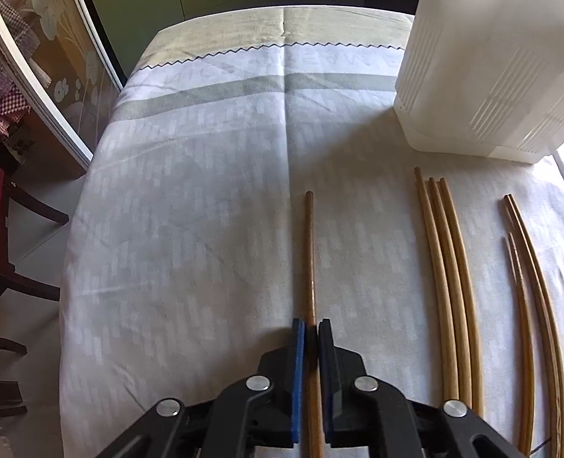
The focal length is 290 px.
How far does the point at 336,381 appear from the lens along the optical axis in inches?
2.96

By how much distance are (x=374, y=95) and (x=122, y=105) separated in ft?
0.665

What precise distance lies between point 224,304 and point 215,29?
0.923ft

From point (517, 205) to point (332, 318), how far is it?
14.8 centimetres

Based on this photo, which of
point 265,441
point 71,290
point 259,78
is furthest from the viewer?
point 259,78

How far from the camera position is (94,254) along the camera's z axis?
147 mm

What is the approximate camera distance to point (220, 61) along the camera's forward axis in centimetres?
21.5

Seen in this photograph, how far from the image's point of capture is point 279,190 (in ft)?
0.513

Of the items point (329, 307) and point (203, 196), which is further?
point (203, 196)

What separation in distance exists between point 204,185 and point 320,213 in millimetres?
68

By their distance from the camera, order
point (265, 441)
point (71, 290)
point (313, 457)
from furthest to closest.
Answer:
point (71, 290), point (313, 457), point (265, 441)

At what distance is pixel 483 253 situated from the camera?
0.445 feet

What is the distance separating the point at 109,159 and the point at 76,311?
4.18 inches

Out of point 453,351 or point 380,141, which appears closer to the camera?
point 453,351

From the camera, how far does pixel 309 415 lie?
108 millimetres

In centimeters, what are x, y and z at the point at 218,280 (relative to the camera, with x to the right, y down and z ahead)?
(-3.2, 2.5, 13.8)

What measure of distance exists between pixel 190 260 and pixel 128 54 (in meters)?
1.616

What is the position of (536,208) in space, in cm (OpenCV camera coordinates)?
(18.3, -2.2, 14.6)

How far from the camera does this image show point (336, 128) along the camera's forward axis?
174 mm

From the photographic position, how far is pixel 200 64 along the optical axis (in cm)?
21.7

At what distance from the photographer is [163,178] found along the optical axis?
165mm

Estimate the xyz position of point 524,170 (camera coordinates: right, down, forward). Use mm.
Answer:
(185, -53, 159)

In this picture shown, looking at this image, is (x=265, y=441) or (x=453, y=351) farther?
(x=453, y=351)
